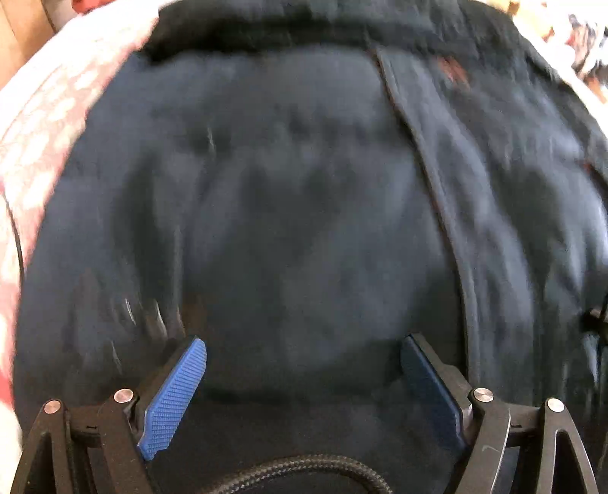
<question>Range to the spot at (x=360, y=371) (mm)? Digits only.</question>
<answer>108</answer>
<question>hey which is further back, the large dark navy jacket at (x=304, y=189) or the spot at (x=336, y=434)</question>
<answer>large dark navy jacket at (x=304, y=189)</answer>
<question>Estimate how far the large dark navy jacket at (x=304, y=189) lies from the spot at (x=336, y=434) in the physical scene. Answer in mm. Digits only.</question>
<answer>129</answer>
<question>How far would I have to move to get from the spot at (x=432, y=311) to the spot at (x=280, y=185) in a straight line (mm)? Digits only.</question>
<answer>106</answer>
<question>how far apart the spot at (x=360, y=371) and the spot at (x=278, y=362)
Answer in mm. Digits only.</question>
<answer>40</answer>
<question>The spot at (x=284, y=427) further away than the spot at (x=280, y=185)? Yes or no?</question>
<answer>No.</answer>
